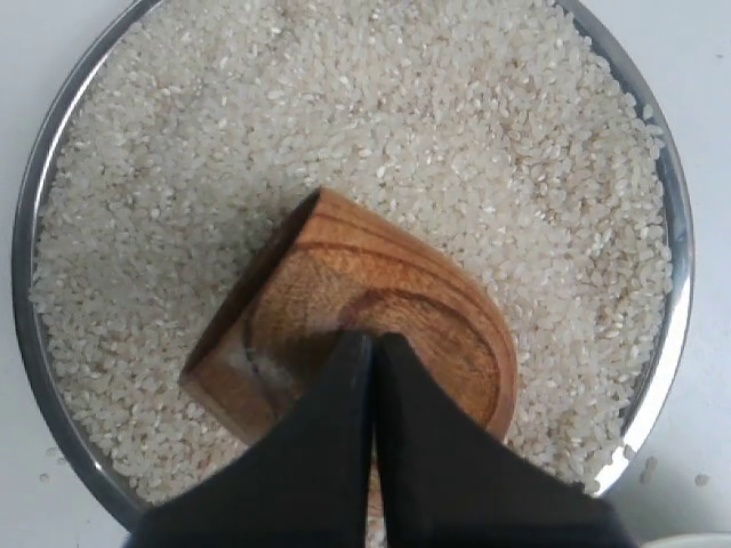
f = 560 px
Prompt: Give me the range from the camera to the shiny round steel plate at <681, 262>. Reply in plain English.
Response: It's roughly 181 mm from the lens.

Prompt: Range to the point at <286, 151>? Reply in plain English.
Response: It's roughly 192 mm from the lens.

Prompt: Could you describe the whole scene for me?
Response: A shiny round metal plate full of white rice sits on a pale surface, and a wooden cup with dark grain patterns is tipped over on the rice. Dark gripper fingers come up from the bottom edge in front of the cup. Part of a white rim shows in the bottom right corner, and a few loose grains are scattered outside the plate.

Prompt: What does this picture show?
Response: A brown wooden cup lies on its side on a bed of white rice in a round metal plate, with a dark gripper reaching in from the bottom.

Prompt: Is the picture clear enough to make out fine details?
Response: Yes, it is fairly clear, and individual small grains can be made out.

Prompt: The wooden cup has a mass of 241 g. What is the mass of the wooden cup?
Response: The wooden cup has a mass of 241 g.

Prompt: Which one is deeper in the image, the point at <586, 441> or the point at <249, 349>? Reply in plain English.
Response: Farther: the point at <586, 441>

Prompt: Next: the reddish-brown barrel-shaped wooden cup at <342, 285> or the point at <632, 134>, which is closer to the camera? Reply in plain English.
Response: That would be the reddish-brown barrel-shaped wooden cup at <342, 285>.

